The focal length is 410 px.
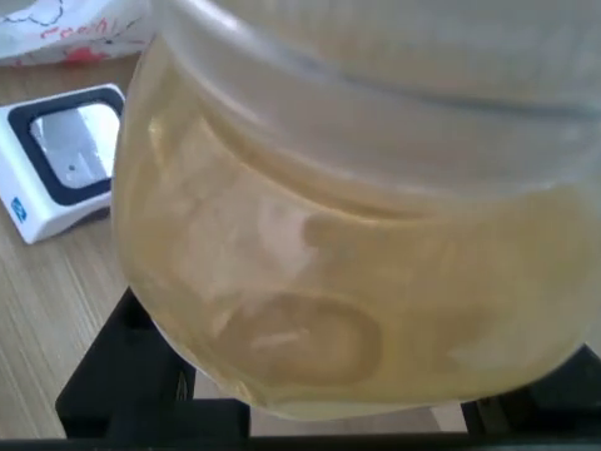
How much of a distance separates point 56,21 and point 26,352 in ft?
0.866

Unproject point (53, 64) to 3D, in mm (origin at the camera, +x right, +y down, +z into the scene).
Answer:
(-239, -156, 378)

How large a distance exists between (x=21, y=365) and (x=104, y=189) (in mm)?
142

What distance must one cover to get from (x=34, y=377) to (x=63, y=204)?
12.9 centimetres

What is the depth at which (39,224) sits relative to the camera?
0.945 ft

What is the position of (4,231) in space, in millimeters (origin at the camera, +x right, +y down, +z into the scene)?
(-233, 4, 305)

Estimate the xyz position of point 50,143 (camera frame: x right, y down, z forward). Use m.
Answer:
(-0.189, -0.062, 0.296)

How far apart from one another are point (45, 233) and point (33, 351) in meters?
0.089

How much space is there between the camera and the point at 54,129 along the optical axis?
0.300m

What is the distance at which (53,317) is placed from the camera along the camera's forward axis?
0.309 metres

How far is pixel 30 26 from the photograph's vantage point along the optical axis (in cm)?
31.9

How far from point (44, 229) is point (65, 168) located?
0.049 metres

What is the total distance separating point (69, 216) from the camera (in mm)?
298

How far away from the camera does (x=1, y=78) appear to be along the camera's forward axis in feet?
1.121

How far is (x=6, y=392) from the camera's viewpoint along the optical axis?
0.899ft

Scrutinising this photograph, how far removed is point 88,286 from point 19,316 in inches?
2.15

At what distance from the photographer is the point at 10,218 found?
0.311 m

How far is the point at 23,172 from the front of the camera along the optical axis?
0.282 meters
